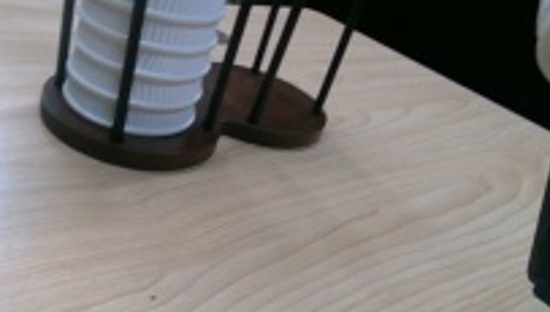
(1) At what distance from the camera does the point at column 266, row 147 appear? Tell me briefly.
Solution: The camera is 37.8cm from the point at column 266, row 147.
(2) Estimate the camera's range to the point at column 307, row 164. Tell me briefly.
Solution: I'd estimate 37.7cm.
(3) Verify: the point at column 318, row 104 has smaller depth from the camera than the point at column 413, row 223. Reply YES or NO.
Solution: NO
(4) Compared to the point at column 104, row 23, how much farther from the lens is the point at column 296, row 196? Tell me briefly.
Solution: The point at column 296, row 196 sits 4.9cm further back.
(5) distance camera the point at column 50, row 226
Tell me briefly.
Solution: That's 24.1cm.
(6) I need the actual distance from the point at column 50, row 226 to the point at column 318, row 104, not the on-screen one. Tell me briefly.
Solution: I'd say 22.8cm.
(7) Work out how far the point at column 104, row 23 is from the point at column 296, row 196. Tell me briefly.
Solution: It comes to 14.1cm.
